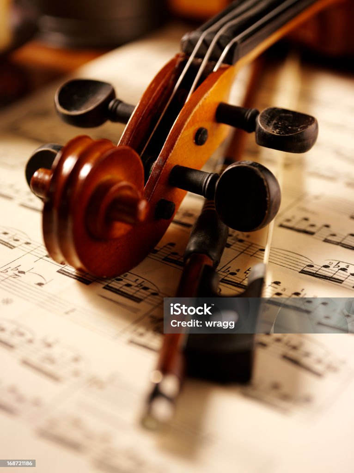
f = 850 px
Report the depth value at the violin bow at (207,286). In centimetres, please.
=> About 31 cm
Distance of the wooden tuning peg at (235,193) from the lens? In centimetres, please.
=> About 32 cm
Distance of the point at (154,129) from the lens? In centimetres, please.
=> About 36 cm
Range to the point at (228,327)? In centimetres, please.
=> About 30 cm
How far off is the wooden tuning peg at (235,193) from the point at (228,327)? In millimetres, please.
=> About 53 mm
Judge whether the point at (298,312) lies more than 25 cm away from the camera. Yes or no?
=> Yes
